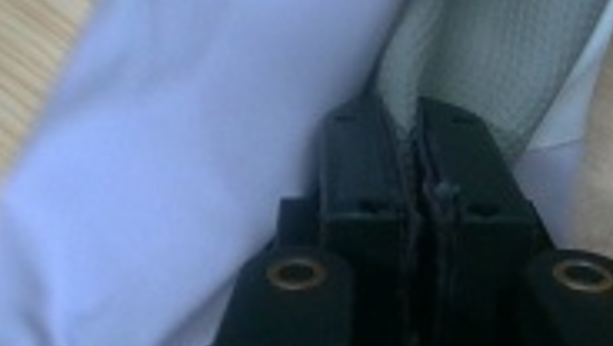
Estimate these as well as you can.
Could you figure out which of the spot at pixel 548,4 and the spot at pixel 348,141 is farther away?
a. the spot at pixel 548,4 b. the spot at pixel 348,141

a

How far from the spot at pixel 521,38 is the spot at pixel 61,28?
a. 2.7 inches b. 3.9 inches

b

closer to camera: the spot at pixel 341,244 or the spot at pixel 68,301?
a. the spot at pixel 68,301 b. the spot at pixel 341,244

b

how far between the spot at pixel 548,4 and the spot at pixel 341,244
a. 2.4 inches b. 0.5 inches c. 0.9 inches d. 1.5 inches

a

camera to the spot at pixel 521,38 distance pls
a. 2.7 inches b. 4.5 inches

b

